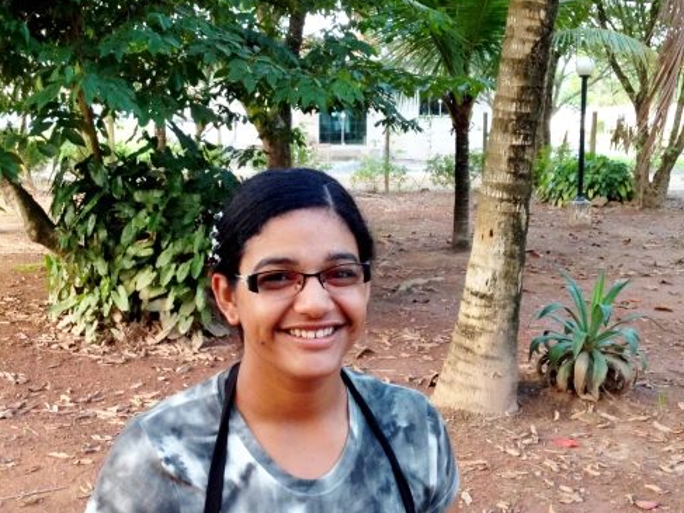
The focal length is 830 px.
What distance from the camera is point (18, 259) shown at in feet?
33.9

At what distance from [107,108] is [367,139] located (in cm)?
2222

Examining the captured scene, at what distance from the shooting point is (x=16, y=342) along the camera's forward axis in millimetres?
6758

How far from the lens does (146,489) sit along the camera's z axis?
1.42 meters

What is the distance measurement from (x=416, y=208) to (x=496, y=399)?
11352mm

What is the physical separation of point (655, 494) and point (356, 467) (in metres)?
3.26

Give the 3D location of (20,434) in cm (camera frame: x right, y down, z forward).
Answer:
(-196, 109, 496)

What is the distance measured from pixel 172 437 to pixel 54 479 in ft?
10.9

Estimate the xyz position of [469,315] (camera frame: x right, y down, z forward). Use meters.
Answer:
(0.77, 0.36, 5.05)

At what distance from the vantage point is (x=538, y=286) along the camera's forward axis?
9.07 metres

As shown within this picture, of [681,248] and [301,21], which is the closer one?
[301,21]

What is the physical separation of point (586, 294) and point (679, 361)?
2.58 metres

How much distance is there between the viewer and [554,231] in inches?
540

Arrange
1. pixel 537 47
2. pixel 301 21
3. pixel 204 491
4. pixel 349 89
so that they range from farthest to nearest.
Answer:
pixel 301 21 > pixel 349 89 > pixel 537 47 > pixel 204 491

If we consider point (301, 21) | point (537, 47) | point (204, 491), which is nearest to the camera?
point (204, 491)

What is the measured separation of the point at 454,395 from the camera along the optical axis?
204 inches

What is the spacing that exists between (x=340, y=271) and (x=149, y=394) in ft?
14.7

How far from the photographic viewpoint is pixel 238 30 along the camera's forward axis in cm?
603

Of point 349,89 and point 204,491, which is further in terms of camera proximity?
point 349,89

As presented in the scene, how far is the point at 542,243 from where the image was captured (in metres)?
12.3

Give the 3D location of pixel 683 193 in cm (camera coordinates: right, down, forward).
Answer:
(804, -149, 1986)

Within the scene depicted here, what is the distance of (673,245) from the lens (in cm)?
1222

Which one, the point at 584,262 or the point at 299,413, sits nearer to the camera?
the point at 299,413
